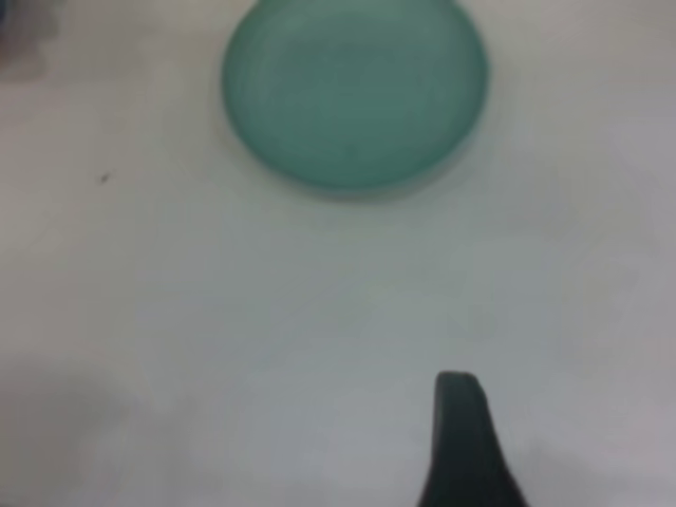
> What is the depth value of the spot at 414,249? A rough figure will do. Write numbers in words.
forty-six centimetres
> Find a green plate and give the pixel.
356,94
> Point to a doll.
doll not visible
